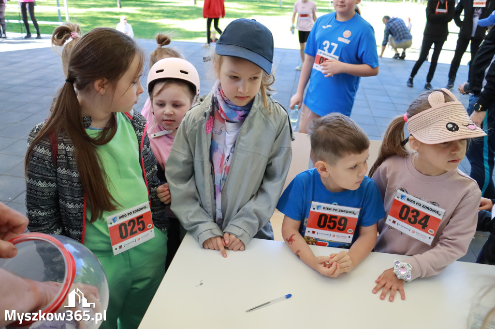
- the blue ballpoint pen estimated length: 13 centimetres
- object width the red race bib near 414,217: 17 centimetres
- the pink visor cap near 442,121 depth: 142 centimetres
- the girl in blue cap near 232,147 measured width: 38 centimetres
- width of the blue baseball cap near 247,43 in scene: 16 centimetres
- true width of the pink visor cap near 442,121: 17 centimetres
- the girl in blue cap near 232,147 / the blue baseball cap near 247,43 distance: 35 centimetres
